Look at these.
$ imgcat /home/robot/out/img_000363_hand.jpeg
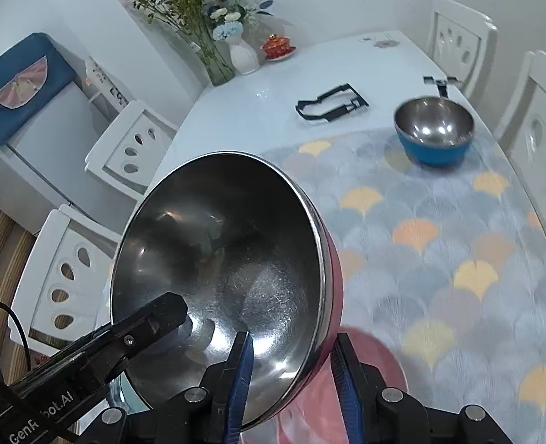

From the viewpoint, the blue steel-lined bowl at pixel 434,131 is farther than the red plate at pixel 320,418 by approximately 132 mm.
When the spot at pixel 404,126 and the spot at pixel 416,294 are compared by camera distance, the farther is the spot at pixel 404,126.
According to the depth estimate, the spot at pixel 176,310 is 133 mm from the camera.
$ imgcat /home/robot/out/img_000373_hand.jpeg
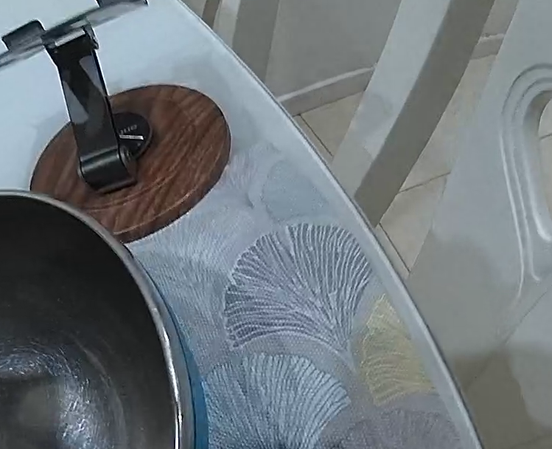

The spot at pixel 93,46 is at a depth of 165 mm.
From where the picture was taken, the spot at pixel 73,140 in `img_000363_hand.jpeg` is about 991 mm away.
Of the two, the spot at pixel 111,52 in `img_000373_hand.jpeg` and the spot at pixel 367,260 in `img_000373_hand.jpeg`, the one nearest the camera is the spot at pixel 367,260 in `img_000373_hand.jpeg`.
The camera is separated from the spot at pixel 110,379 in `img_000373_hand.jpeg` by 115 mm.
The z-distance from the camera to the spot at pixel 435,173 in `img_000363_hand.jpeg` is 345 mm.
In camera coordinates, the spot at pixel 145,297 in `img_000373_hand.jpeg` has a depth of 78 mm.
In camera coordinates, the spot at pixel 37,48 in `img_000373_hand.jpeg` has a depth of 168 mm.
